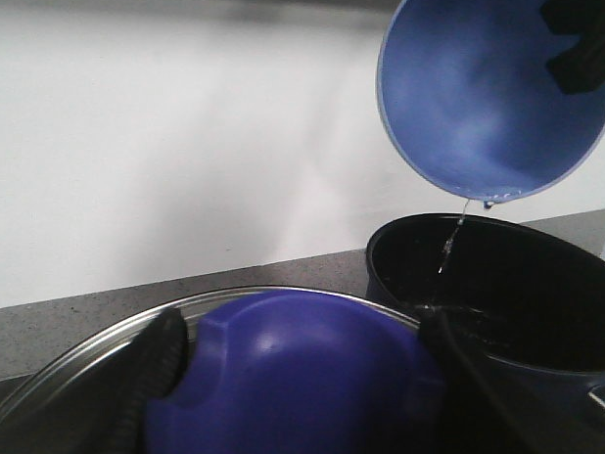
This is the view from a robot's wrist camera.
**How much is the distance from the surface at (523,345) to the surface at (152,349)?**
approximately 36.8 centimeters

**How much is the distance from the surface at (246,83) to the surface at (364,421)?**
approximately 39.9 centimeters

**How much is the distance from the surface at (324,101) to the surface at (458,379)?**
approximately 43.9 centimeters

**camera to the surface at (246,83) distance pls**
approximately 44.7 centimeters

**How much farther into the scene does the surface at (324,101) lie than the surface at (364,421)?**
approximately 39.9 centimeters

